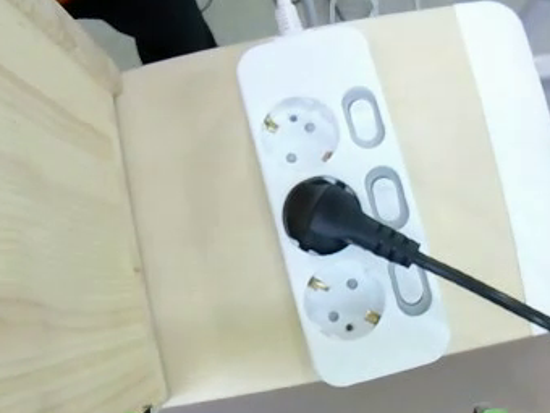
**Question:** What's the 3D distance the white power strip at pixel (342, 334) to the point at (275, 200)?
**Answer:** Approximately 7 centimetres.

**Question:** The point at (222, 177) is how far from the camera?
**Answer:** Approximately 33 centimetres.

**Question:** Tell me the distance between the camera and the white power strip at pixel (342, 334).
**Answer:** Approximately 27 centimetres.

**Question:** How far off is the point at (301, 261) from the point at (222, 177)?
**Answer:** Approximately 8 centimetres.

